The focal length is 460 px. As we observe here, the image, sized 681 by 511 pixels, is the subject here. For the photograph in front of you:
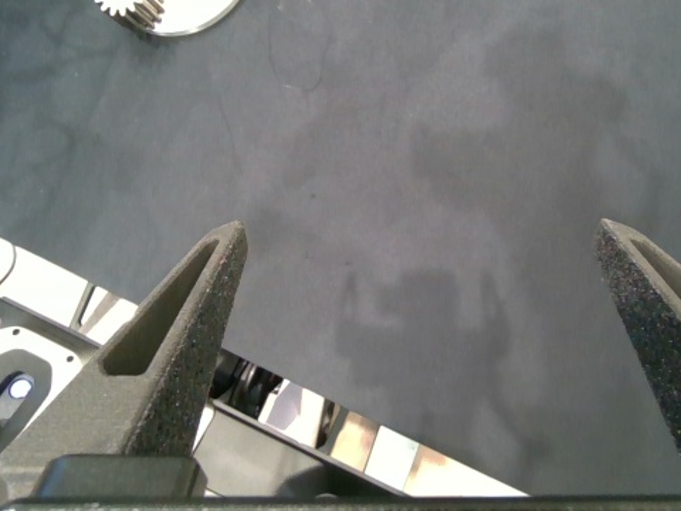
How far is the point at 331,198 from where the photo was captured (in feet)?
1.184

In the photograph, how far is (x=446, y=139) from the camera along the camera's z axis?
34.6 cm

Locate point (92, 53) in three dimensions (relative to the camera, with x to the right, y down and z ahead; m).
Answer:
(-0.203, -0.167, 0.396)

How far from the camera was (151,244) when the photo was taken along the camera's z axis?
386 mm

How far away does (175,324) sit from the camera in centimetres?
9.2

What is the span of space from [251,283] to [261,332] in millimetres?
40

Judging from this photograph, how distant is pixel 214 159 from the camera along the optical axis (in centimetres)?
37.7

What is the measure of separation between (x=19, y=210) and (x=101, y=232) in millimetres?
76

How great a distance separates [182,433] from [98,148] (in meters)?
0.368

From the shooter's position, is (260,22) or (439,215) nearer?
(439,215)

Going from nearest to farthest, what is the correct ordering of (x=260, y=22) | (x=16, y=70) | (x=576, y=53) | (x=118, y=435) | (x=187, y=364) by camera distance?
(x=118, y=435), (x=187, y=364), (x=576, y=53), (x=260, y=22), (x=16, y=70)

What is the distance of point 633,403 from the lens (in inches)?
12.58

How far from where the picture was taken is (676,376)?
0.085 metres

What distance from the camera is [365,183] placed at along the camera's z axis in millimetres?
356

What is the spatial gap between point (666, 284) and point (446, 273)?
25.5 centimetres

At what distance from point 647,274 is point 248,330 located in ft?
1.029

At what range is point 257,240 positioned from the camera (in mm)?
371

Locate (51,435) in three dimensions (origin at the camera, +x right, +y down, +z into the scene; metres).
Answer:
(-0.042, 0.027, 0.071)

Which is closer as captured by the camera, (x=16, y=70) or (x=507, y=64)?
(x=507, y=64)

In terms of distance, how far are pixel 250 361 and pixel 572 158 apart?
0.292 meters

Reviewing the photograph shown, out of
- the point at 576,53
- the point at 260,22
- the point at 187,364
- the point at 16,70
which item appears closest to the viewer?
the point at 187,364

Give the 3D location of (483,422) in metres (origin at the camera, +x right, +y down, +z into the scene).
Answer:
(0.108, 0.126, 0.338)
